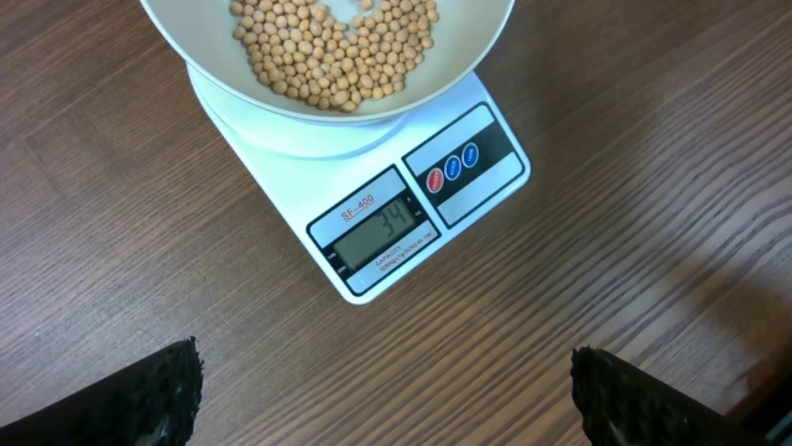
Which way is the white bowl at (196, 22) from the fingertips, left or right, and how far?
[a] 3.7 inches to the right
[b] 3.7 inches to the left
b
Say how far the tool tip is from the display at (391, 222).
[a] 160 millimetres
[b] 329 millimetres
a
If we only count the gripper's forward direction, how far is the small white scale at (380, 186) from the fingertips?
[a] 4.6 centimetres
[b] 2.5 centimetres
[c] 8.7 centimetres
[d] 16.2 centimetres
d
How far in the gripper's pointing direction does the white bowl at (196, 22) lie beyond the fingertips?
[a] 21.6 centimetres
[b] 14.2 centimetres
b
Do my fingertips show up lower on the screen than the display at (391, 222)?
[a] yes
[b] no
a
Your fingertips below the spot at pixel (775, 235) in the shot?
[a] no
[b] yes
b
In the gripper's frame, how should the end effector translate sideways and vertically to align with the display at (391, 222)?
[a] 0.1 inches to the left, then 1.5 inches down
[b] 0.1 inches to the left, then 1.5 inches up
a
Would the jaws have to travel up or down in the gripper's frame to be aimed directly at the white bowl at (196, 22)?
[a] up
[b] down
a
